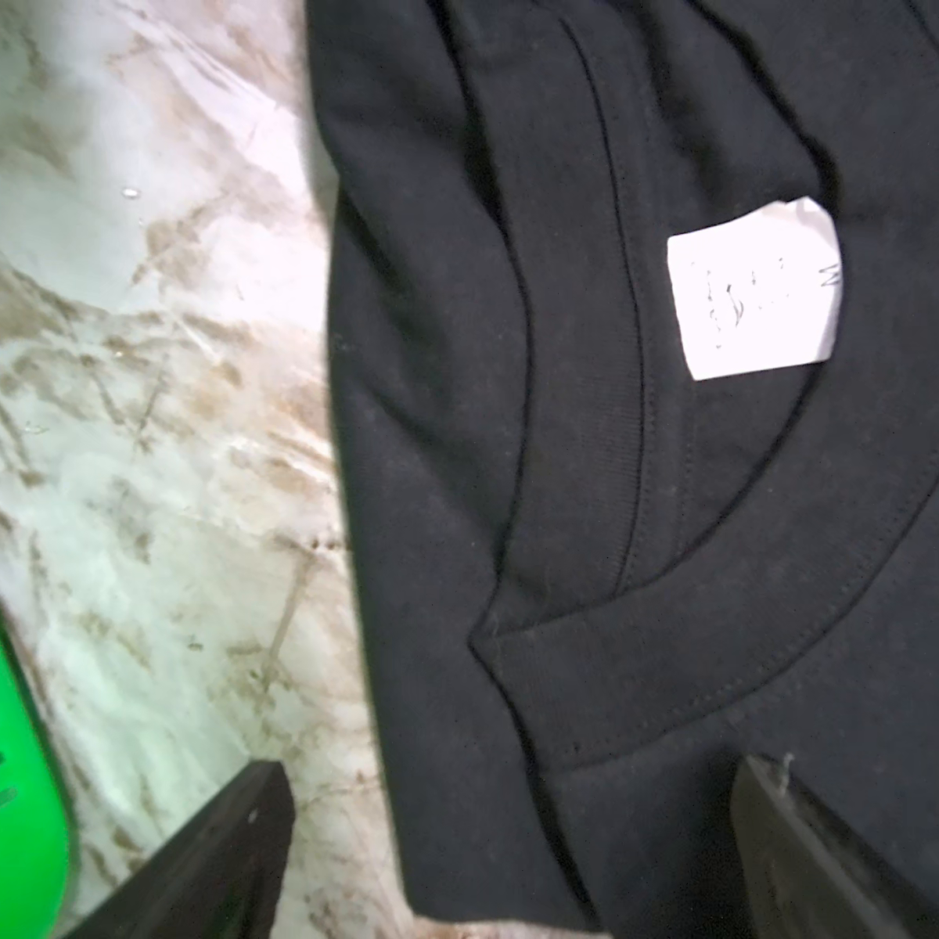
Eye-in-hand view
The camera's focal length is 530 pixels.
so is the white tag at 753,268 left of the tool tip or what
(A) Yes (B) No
B
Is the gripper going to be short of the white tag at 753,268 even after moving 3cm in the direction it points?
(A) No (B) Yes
B
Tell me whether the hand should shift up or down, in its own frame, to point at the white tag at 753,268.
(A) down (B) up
B
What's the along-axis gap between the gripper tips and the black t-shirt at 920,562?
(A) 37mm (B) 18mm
B
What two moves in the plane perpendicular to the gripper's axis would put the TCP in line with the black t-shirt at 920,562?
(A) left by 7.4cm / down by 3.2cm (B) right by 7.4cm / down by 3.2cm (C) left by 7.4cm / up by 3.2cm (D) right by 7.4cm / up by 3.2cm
D
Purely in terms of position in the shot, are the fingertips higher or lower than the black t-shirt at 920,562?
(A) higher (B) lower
B
